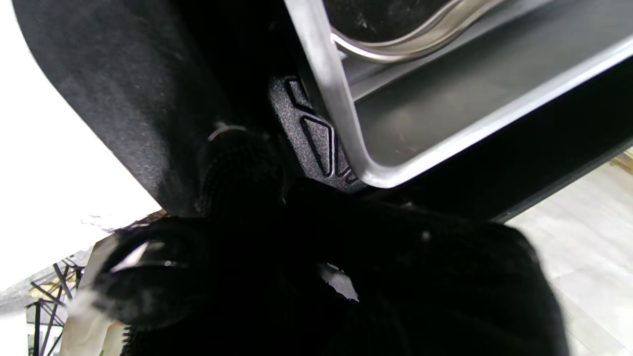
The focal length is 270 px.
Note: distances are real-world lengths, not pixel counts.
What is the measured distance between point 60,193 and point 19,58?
0.580 ft

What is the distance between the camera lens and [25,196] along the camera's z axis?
0.32 metres

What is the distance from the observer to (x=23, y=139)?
0.923 feet

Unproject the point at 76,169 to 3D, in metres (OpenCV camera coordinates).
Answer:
(-0.289, -0.014, 0.331)

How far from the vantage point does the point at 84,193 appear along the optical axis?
0.36 m

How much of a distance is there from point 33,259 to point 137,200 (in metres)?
0.17

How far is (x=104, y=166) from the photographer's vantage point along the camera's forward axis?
0.35 metres

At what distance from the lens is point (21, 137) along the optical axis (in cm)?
27.8

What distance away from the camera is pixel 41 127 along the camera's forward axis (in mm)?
281

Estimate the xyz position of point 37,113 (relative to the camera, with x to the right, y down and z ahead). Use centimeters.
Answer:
(-27.8, -6.9, 27.1)

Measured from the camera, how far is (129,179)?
1.236 ft

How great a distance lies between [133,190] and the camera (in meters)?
0.39

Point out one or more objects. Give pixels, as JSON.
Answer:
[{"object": "silver tray", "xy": [445, 109]}]

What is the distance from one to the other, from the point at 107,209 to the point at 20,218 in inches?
3.62
